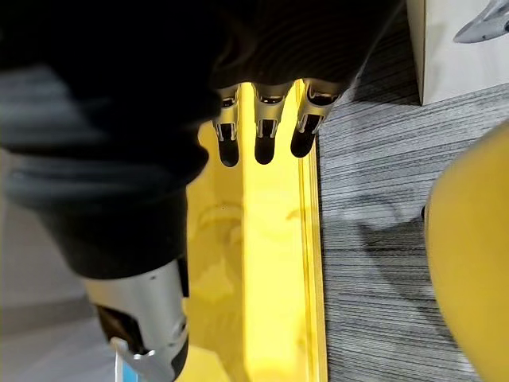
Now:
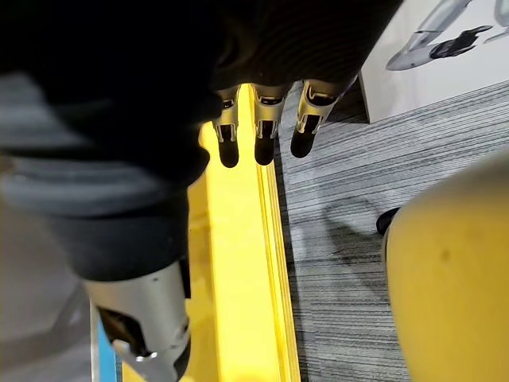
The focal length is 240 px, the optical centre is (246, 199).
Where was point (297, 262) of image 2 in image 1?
[327, 250]
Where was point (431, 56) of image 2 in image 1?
[506, 29]
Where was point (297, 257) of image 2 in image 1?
[328, 245]
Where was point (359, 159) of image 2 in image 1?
[406, 144]
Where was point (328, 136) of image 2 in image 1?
[373, 118]
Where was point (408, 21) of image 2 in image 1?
out of view
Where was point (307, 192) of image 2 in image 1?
[345, 177]
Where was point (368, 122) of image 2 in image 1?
[420, 105]
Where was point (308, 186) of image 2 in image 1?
[346, 172]
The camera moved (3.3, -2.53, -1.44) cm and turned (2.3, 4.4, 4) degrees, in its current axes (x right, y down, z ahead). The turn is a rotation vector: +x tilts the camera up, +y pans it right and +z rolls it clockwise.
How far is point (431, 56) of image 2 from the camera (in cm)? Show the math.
Match in image 1: (506, 29)
Lens distortion: too large to triangulate
Estimated depth ≈ 38.3 cm
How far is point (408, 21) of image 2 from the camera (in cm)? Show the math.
Match in image 1: out of view, so can't triangulate
Estimated depth ≈ 31.4 cm
